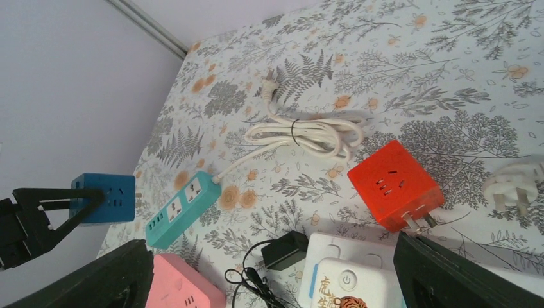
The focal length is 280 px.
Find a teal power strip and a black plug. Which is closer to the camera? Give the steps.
Teal power strip: at (197, 196), depth ≈ 44.5 cm
Black plug: at (284, 251), depth ≈ 31.0 cm
Comparison: 31.0 < 44.5
Closer: black plug
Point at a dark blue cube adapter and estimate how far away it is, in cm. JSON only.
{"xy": [114, 211], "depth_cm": 33.1}
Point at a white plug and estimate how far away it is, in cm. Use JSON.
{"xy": [510, 190], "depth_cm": 22.3}
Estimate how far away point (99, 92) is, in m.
0.646
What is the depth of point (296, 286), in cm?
32.3
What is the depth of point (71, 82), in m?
0.601
